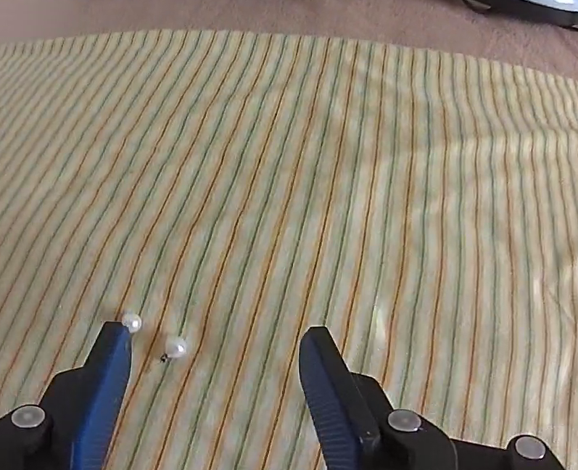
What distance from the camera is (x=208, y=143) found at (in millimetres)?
224

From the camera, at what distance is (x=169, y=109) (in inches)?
9.33

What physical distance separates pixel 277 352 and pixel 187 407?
41 millimetres

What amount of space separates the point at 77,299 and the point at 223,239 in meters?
0.070

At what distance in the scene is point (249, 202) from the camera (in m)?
0.205

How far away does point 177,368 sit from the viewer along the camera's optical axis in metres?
0.166

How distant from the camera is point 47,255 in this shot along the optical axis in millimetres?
187

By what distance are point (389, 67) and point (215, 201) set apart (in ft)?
0.465

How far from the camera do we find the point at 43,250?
188 millimetres

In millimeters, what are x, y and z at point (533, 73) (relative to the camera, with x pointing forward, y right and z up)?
(265, 176, 108)

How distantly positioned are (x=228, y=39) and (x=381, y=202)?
153 millimetres

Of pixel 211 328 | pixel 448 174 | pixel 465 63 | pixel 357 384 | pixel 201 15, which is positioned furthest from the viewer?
pixel 201 15

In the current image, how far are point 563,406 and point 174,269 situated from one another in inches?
7.23

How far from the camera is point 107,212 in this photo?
20.3 centimetres

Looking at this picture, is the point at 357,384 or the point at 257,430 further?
the point at 257,430

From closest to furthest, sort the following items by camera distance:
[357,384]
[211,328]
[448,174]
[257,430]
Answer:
[357,384] → [257,430] → [211,328] → [448,174]

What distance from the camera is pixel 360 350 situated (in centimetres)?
17.1

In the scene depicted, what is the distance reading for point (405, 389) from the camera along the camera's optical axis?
0.537 ft

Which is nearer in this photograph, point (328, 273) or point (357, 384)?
point (357, 384)

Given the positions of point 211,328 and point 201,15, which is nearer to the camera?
point 211,328

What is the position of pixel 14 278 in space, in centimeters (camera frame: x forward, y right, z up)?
(18.0, -12.7, -2.2)

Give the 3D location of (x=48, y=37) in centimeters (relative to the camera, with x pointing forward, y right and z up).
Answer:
(28.8, -18.3, 15.6)

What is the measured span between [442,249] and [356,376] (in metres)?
0.114
